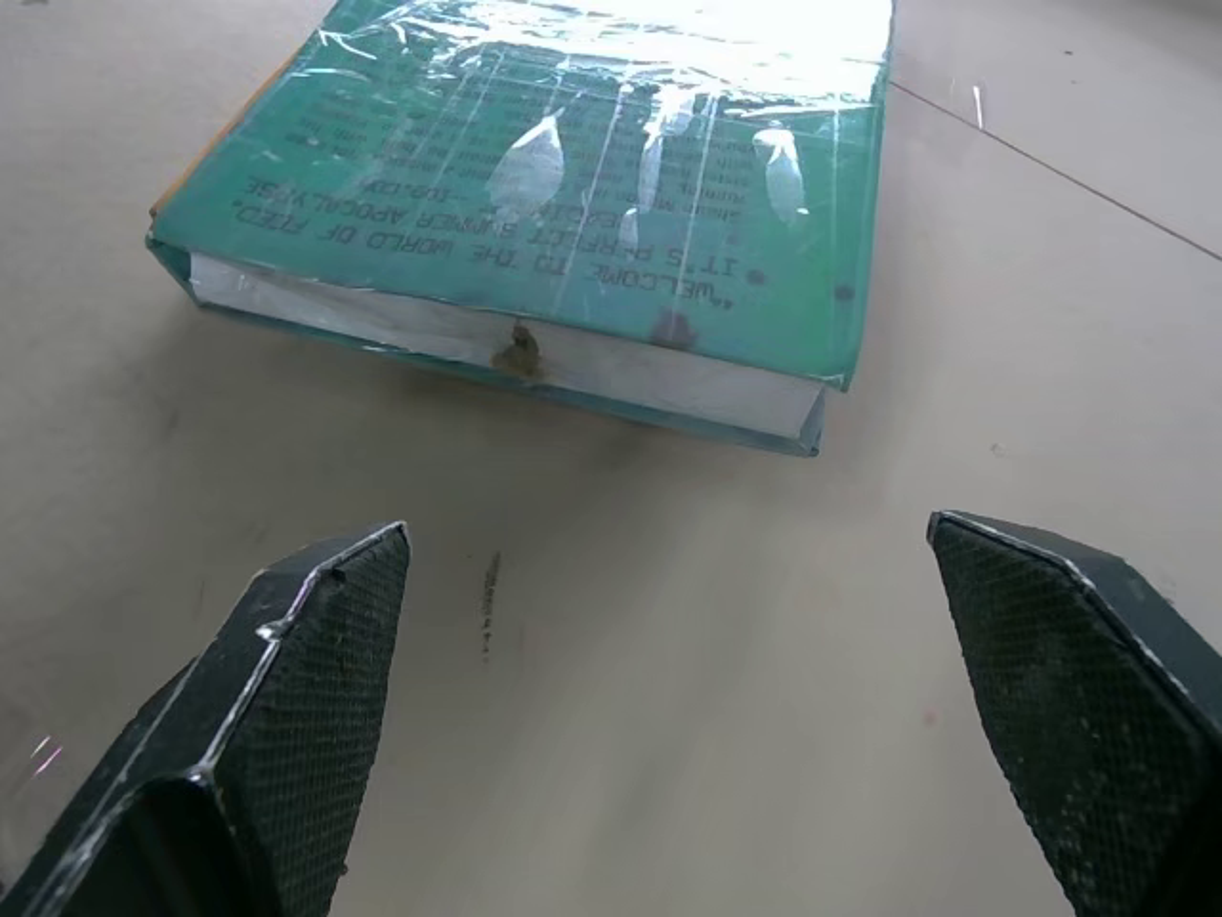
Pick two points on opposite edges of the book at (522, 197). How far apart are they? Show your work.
Real size ≈ 16.2 cm
Edges: (193, 168), (870, 229)
Apparent size = √((870 − 193)² + (229 − 168)²) = 680 px
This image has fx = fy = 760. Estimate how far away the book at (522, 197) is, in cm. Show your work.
Depth = focal length × real size ÷ apparent size = 760 × 16.2 ÷ 680 = 18.1 cm
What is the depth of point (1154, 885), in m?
0.061
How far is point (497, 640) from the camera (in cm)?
15.7
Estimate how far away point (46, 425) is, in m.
0.179
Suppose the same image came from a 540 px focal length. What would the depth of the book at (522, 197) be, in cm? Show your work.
Depth = focal length × real size ÷ apparent size = 540 × 16.2 ÷ 680 = 12.9 cm
